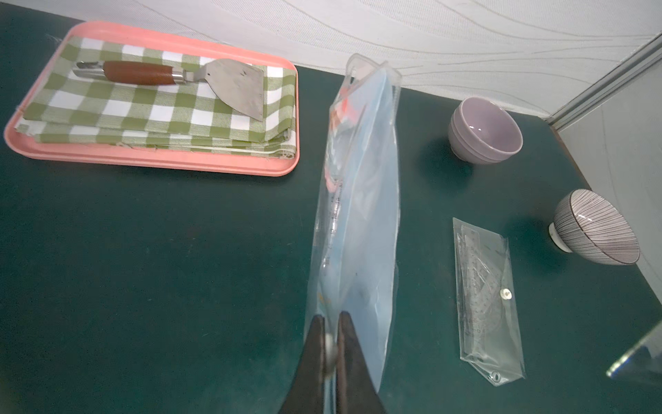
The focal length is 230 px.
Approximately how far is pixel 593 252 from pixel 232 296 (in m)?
0.47

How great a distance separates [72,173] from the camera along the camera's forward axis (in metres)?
0.25

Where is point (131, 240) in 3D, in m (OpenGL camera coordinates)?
(-0.197, -0.038, -0.234)

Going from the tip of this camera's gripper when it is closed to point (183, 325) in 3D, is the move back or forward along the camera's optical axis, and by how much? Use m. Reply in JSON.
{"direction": "forward", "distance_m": 0.120}

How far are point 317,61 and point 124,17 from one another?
0.29 m

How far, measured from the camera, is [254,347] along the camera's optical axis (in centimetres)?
22.1

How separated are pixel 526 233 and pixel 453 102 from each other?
27.0 centimetres

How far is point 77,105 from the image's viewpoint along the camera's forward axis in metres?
0.27

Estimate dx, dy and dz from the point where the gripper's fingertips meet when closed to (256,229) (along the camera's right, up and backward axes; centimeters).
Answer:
(-8.3, 1.8, -17.5)

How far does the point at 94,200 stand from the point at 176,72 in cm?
17.4

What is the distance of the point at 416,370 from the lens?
247mm

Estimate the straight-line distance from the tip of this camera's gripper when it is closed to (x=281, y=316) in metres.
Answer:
0.16

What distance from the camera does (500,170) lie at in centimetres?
42.5

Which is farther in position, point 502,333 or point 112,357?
point 502,333

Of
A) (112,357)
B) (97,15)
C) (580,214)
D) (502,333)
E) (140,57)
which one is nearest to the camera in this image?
(112,357)

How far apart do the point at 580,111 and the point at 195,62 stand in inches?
31.49

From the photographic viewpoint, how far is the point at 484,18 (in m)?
0.38

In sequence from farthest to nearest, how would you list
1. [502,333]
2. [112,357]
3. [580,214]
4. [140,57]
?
[580,214] → [140,57] → [502,333] → [112,357]

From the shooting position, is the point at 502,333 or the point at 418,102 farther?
the point at 418,102

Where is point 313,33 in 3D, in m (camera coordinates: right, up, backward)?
(-0.023, 0.257, -0.384)

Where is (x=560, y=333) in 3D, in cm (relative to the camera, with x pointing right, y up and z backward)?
(31.0, -16.6, -30.8)

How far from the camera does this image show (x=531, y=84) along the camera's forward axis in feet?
1.63

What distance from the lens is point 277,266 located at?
10.13 inches

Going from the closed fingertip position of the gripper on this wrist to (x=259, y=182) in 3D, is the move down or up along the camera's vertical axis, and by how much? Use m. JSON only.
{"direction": "up", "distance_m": 0.072}

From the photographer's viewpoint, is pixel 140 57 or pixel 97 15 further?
pixel 97 15

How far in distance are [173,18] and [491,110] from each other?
20.84 inches

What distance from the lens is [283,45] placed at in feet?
1.29
